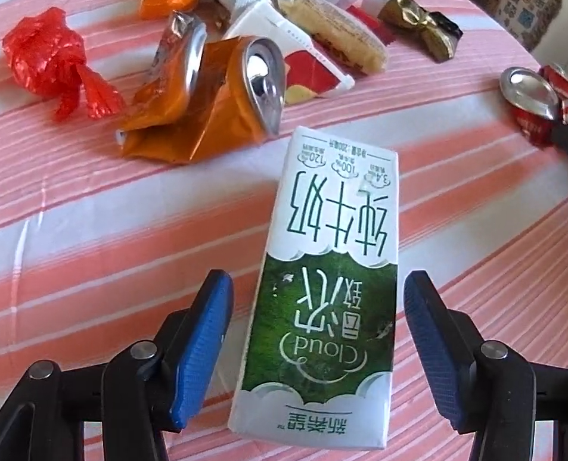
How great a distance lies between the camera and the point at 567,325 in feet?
0.511

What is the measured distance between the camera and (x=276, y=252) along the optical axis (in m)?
0.113

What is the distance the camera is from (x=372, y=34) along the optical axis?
0.673 ft

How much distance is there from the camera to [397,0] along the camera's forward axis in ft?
0.762

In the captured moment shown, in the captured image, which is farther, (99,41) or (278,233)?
(99,41)

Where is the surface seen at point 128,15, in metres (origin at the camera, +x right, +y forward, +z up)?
(-0.125, 0.230, 0.160)

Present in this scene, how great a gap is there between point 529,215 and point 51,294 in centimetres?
25.8

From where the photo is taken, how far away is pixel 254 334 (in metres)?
0.104

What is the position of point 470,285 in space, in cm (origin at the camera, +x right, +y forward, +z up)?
(9.0, 16.3, -2.9)

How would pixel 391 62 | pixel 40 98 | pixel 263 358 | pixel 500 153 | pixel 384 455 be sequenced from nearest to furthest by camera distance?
pixel 263 358, pixel 384 455, pixel 40 98, pixel 500 153, pixel 391 62

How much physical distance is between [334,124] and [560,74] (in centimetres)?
20.5

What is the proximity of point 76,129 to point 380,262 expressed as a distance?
0.565 ft

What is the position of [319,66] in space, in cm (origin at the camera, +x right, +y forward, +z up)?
(2.0, 19.7, 9.5)

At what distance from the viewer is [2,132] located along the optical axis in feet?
0.552

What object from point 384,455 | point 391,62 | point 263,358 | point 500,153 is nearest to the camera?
point 263,358

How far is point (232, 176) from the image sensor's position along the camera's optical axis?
0.576 feet

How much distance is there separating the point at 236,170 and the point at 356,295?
9.5cm

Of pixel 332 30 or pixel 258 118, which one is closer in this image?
pixel 258 118

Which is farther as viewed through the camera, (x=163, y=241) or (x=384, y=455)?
(x=163, y=241)

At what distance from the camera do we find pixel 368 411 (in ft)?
0.326

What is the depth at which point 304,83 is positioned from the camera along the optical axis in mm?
200

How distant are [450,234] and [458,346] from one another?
11.0cm

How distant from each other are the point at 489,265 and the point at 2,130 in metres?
0.288
